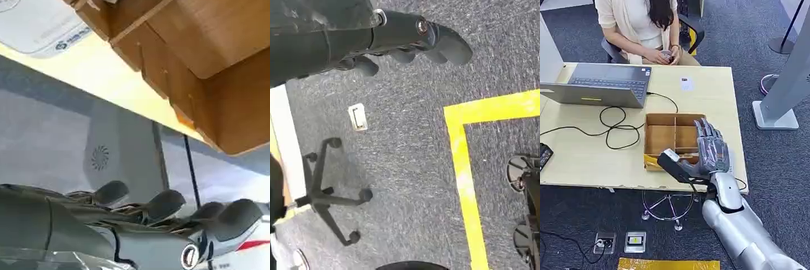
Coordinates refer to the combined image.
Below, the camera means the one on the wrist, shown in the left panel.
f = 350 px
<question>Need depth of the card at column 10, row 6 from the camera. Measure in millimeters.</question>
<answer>234</answer>
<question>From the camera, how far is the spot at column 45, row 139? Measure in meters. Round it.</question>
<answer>2.19</answer>
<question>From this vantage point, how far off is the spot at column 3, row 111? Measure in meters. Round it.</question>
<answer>1.82</answer>
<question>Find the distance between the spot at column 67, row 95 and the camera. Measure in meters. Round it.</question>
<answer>1.76</answer>
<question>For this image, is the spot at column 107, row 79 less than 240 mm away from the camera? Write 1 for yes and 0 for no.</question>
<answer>0</answer>
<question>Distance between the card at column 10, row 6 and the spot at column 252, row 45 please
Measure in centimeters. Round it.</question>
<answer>16</answer>
